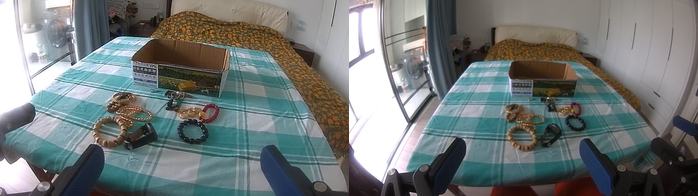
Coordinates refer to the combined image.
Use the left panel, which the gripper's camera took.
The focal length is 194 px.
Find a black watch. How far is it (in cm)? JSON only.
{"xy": [141, 137], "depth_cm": 39.6}
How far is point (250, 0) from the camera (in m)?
2.399
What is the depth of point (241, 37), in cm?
225.0
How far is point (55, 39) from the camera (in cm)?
228.6
